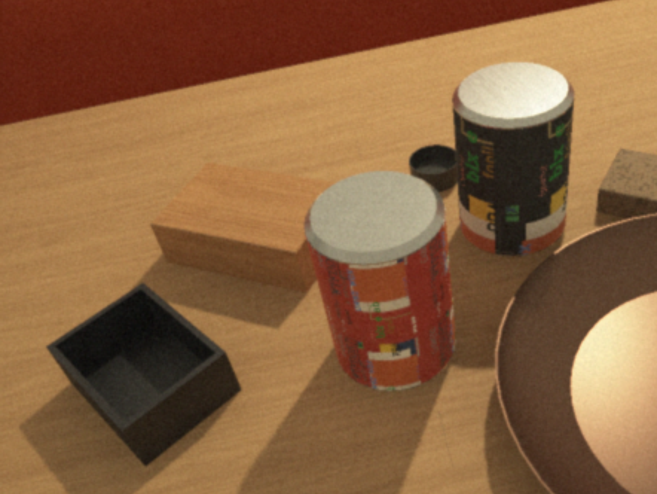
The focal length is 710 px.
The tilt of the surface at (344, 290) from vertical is 0°.
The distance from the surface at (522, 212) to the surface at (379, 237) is 0.140 meters.
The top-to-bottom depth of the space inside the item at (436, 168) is 0.014 meters.
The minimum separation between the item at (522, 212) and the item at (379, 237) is 0.061 meters.
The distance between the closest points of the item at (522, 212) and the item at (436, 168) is 0.027 meters.
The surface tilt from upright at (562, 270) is 51°.
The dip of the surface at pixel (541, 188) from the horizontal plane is 90°.
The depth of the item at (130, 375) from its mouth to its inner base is 0.032 meters.
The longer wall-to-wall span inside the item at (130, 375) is 0.085 meters.
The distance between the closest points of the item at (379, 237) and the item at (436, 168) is 0.117 meters.
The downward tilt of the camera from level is 40°.
